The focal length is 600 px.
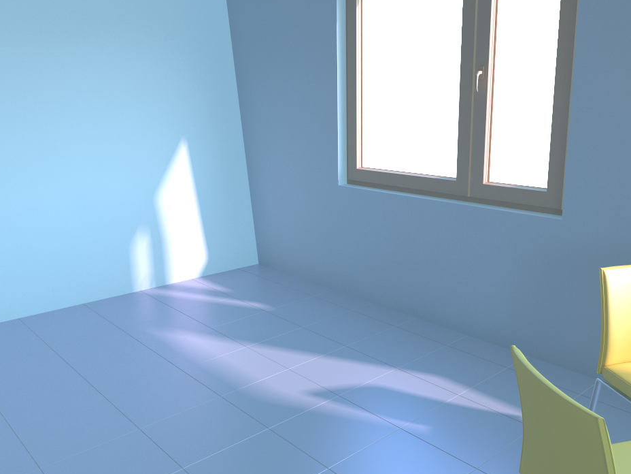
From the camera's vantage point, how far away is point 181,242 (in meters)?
4.24

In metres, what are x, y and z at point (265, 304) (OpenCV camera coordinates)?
(-0.32, 0.43, 3.80)

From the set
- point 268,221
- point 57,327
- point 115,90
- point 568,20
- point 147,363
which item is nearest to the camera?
point 568,20

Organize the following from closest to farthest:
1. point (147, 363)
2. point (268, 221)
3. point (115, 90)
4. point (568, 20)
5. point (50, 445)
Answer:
point (50, 445)
point (568, 20)
point (147, 363)
point (115, 90)
point (268, 221)

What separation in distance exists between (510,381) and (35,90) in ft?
10.1

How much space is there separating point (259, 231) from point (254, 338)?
145 centimetres

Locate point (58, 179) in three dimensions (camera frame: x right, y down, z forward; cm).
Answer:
(-158, -35, 367)

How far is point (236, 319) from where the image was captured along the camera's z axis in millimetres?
3574

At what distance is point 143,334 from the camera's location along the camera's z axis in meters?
3.38

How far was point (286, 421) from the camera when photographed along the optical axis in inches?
97.3

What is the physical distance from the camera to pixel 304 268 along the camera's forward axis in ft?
14.0

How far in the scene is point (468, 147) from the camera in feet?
10.3

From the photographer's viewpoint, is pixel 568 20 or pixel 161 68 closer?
pixel 568 20

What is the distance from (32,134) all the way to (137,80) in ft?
2.56

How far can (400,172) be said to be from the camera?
353 centimetres

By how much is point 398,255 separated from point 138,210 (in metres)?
1.76

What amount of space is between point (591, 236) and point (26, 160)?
3.09m

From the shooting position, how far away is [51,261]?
3.70 metres

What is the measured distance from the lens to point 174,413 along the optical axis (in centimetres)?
255

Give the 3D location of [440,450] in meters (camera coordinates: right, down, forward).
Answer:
(0.47, 0.80, 2.26)

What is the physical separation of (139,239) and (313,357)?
64.9 inches

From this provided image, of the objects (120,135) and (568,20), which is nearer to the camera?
(568,20)

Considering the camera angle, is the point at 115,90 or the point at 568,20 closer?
the point at 568,20
